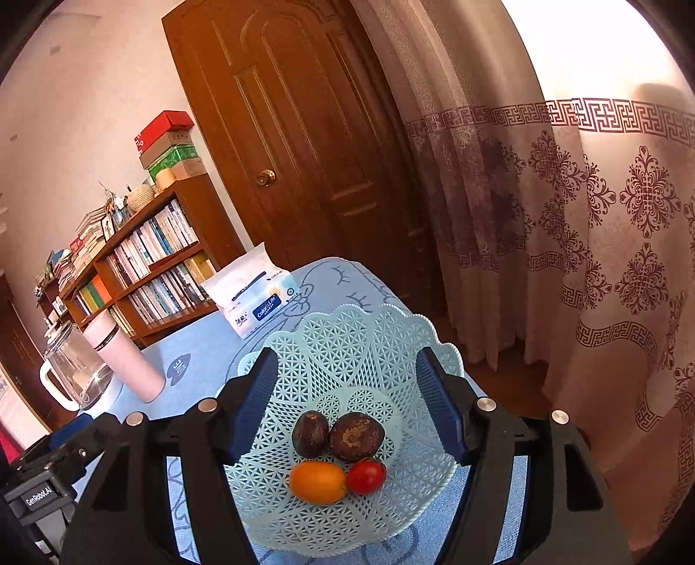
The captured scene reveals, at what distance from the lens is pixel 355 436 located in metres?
0.173

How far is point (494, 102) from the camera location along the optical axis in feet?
1.499

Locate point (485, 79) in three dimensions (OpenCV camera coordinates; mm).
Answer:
(337, -490, 427)

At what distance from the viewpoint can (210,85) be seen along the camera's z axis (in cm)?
80.7

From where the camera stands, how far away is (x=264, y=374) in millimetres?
101

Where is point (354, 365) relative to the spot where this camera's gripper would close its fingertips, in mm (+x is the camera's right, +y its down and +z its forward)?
(8, 42, 122)

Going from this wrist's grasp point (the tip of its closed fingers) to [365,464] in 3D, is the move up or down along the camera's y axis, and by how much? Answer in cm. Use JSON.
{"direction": "down", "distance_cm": 8.5}

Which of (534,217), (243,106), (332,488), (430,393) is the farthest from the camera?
(243,106)

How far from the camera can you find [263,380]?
98 millimetres

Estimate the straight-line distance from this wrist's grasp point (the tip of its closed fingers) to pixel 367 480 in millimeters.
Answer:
94

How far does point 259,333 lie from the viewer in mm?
386

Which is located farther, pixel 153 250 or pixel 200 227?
pixel 153 250

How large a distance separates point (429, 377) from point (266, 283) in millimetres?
348

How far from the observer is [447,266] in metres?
0.911

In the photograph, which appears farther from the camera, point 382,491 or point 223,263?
point 223,263

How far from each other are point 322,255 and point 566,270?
95.3 cm

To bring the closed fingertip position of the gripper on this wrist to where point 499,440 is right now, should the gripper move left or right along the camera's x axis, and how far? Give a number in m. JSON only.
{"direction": "right", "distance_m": 0.041}

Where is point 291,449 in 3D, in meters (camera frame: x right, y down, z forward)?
(-0.048, 0.149, 0.205)

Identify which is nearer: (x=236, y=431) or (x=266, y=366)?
(x=236, y=431)

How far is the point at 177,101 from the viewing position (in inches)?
32.55

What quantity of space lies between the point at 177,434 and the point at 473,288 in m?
0.844

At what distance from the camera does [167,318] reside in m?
1.195

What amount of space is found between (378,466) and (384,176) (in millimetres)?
1040

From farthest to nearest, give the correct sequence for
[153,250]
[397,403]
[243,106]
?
[153,250]
[243,106]
[397,403]

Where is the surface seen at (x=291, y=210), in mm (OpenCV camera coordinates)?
(-228, -316, 1093)

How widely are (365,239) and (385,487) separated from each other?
1053 millimetres

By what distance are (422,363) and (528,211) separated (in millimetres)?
658
